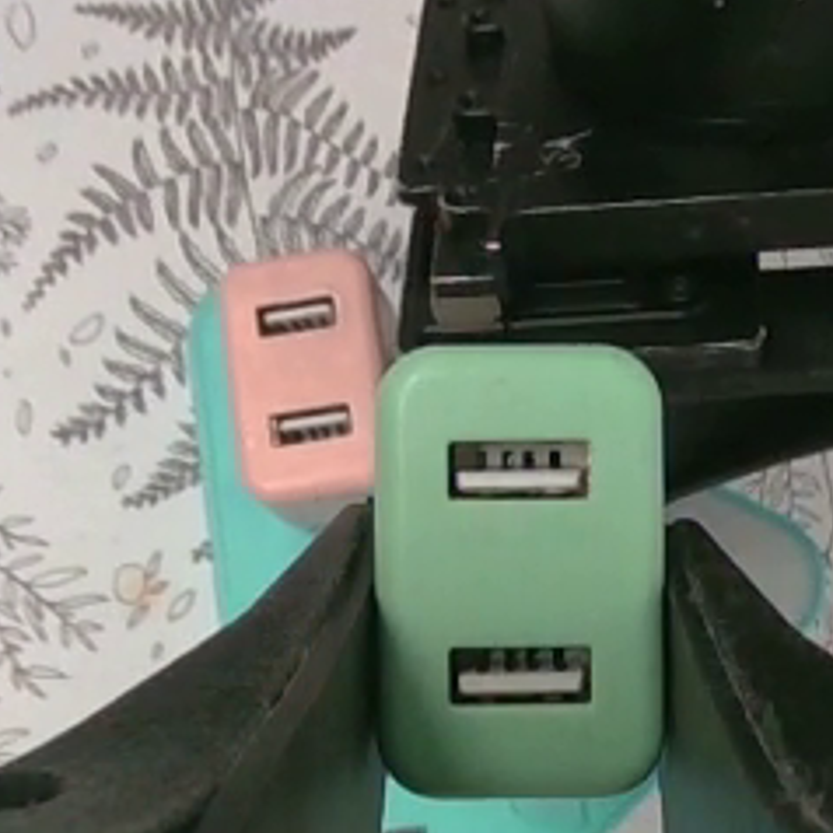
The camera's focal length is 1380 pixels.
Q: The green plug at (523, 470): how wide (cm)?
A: roughly 2.5 centimetres
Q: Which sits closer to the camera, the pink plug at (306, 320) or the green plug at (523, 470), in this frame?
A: the green plug
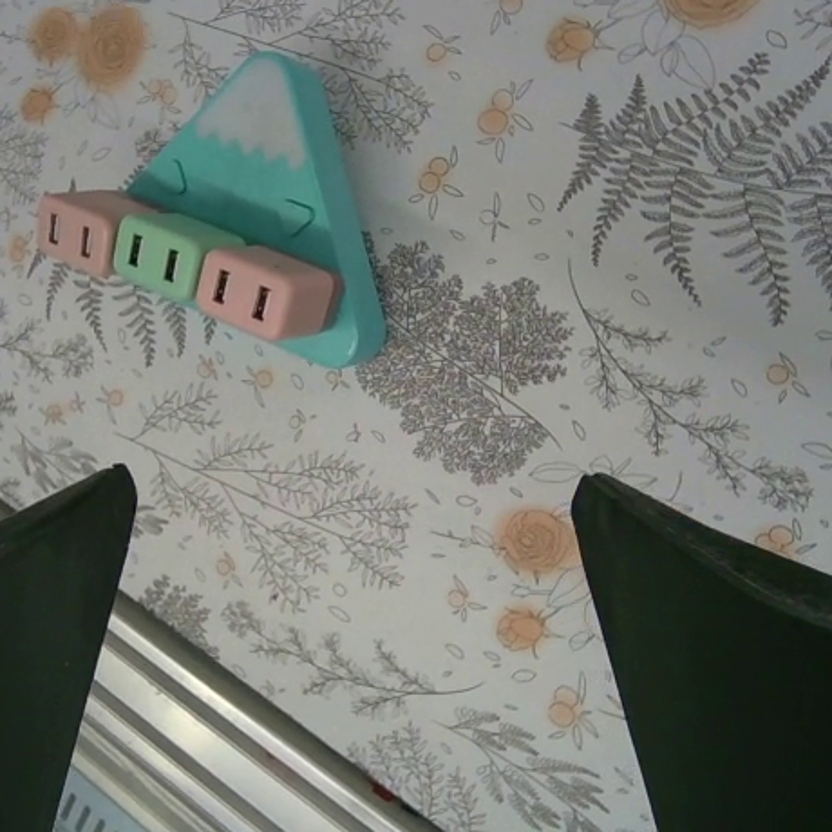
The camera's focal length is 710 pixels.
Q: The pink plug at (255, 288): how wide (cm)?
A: roughly 3.3 centimetres
